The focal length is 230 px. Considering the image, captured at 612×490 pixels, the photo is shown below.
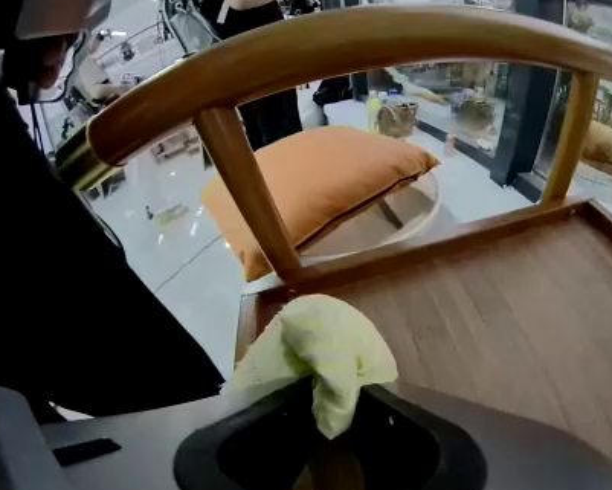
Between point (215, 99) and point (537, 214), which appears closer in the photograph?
point (215, 99)

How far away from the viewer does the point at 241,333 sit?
0.125 metres

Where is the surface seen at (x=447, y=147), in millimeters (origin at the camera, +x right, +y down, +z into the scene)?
(548, -400, 784)

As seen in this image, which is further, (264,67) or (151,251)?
(151,251)

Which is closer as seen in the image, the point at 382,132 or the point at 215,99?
the point at 215,99

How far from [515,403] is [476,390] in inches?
0.81

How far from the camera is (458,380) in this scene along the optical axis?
83 mm

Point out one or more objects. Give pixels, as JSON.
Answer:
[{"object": "bunched pale yellow cloth", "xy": [312, 348]}]

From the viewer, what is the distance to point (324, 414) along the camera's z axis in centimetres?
8.5

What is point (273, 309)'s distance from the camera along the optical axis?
0.146 meters

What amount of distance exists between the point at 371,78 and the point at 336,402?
210.2cm

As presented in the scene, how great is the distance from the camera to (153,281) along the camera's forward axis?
1.353 m

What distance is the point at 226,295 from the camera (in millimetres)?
1105

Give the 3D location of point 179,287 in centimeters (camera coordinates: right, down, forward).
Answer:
(-73.3, 23.3, 124.6)

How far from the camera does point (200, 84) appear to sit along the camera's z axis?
79mm

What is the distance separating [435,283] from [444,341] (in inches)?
1.47

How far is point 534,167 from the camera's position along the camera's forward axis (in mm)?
527

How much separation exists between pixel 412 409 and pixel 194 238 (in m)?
1.685
